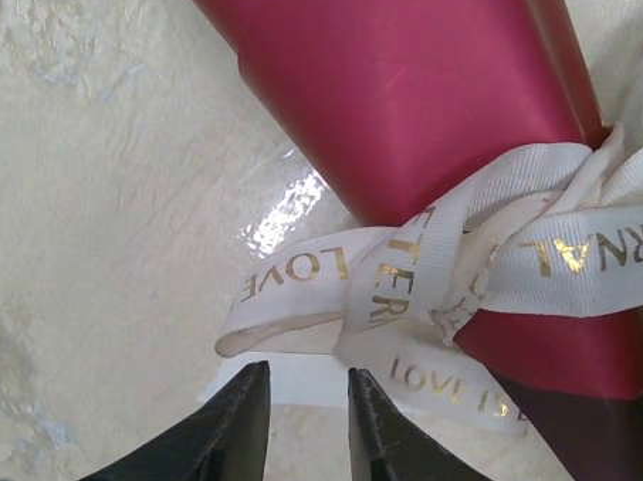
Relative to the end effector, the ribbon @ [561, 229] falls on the right.
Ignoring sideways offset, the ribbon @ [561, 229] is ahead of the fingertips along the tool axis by 14 mm.
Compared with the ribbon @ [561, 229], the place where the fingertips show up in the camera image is lower.
